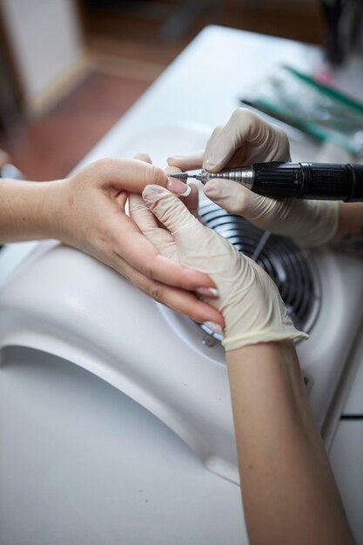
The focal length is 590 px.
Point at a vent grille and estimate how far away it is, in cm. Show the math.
Position in the image: (272, 262)
Opposite edges: (208, 203), (318, 309)
Size in pixels = sqrt((318 - 208)^2 + (309 - 203)^2) = 153 px
Actual size ≈ 14.3 cm
Depth = focal length * actual size / size in pixels = 590 * 14.3 / 153 = 55.1 cm
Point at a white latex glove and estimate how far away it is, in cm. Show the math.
Position in the image: (243, 200)
Opposite edges: (211, 136), (325, 242)
Size in pixels = sqrt((325 - 211)^2 + (242 - 136)^2) = 156 px
Actual size ≈ 13.3 cm
Depth = focal length * actual size / size in pixels = 590 * 13.3 / 156 = 50.3 cm
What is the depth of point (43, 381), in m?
0.536
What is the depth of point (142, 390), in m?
0.481
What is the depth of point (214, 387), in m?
0.477
